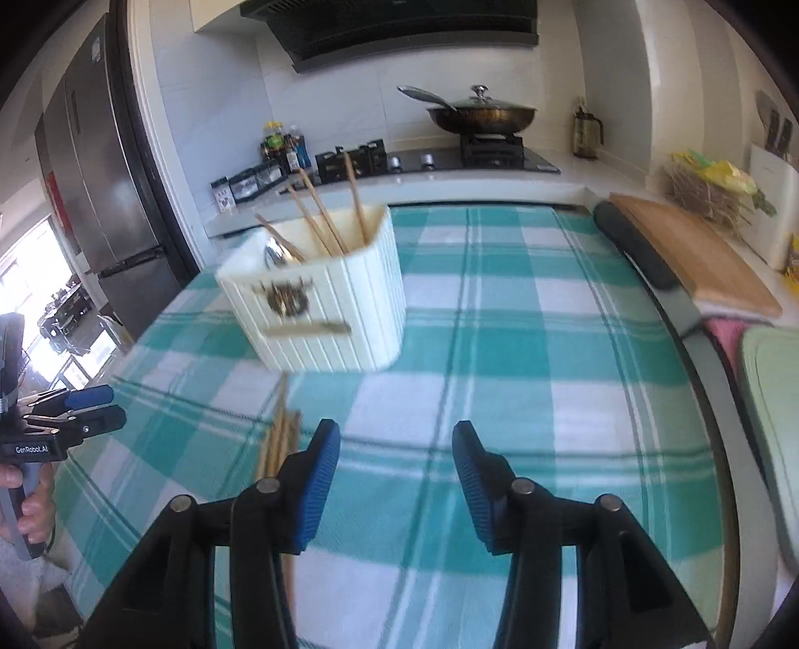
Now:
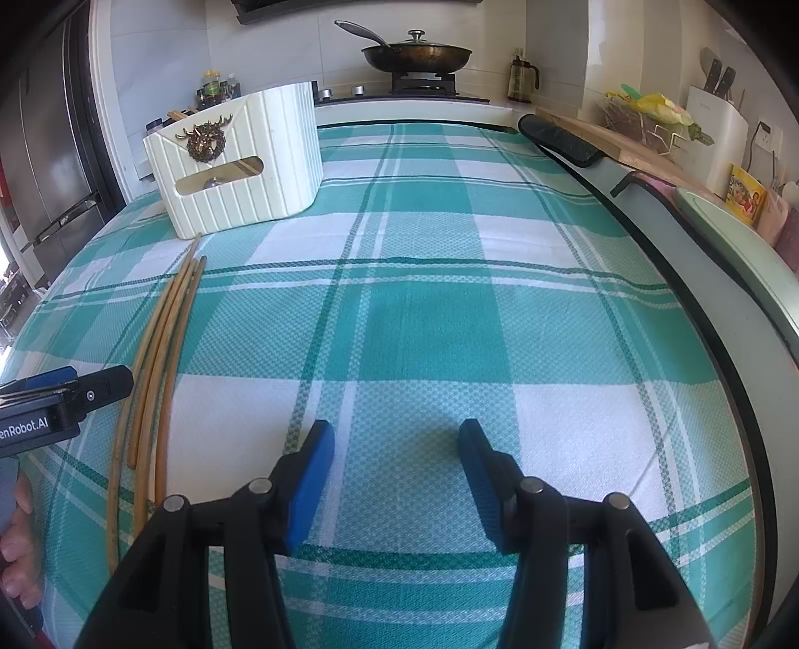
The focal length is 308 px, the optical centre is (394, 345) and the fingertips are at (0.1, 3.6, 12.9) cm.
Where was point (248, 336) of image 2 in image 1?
[355, 520]
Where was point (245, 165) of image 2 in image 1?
[332, 326]
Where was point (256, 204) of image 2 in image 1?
[345, 359]
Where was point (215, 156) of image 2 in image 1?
[299, 314]
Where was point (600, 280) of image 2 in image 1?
[648, 464]
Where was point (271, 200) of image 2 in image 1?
[360, 357]
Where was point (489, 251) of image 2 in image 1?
[559, 440]
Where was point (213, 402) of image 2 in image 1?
[332, 573]
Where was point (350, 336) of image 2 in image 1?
[439, 532]
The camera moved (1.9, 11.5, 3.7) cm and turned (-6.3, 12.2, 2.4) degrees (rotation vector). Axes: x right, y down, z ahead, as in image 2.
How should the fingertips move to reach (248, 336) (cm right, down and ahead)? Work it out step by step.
Same point in image 1: (355, 520)
Lens distortion: too large to triangulate
Depth by eye: about 16.5 cm
Right of the camera: about -8.5 cm
Down from the camera: about -0.5 cm
Offset = (right, down, depth) - fingertips = (-8.5, -0.5, 16.5) - (0.1, 3.6, 12.9) = (-8.6, -4.1, 3.6) cm
Between the fingers? no
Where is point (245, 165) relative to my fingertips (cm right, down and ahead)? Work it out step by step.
Same point in image 1: (332, 326)
Lens distortion: too large to triangulate
Depth by eye: about 21.1 cm
Right of the camera: about -12.9 cm
Down from the camera: about -15.6 cm
Offset = (right, down, depth) - fingertips = (-12.9, -15.6, 21.1) - (0.1, 3.6, 12.9) = (-13.0, -19.2, 8.2) cm
Between the fingers? no
